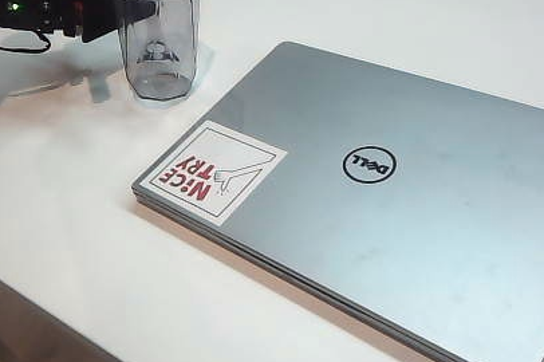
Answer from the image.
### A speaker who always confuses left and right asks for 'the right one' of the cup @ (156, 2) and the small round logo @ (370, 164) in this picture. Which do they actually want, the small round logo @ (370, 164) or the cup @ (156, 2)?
The cup.

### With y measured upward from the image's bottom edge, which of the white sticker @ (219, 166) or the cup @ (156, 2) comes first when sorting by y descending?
The cup.

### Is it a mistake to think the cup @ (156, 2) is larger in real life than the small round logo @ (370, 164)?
No.

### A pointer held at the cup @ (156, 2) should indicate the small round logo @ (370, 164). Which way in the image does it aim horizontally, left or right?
Right.

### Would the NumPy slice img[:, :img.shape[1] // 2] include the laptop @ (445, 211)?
No.

